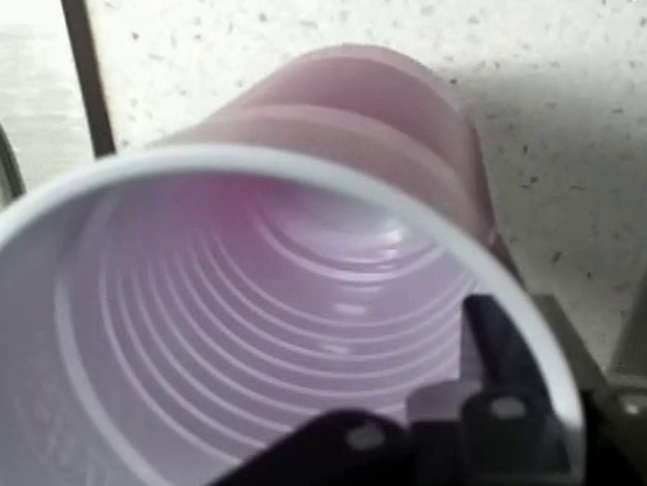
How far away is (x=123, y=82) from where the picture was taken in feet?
1.00

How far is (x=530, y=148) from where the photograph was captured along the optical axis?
0.28 meters

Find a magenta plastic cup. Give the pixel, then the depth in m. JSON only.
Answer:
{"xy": [249, 323], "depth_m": 0.216}

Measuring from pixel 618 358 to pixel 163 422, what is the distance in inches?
5.94

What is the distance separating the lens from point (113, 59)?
305mm

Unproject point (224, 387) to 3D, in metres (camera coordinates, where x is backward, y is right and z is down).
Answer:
(-0.202, -0.020, 0.029)

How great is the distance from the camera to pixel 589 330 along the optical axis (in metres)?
0.30

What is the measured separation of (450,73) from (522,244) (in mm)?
54

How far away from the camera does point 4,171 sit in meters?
0.33

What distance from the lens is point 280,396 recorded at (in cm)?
20.8

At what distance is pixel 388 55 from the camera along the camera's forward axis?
275 mm

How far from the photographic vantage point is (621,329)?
0.966 feet

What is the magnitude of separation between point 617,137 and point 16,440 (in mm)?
183

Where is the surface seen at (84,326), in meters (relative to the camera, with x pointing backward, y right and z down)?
(-0.179, -0.042, 0.015)
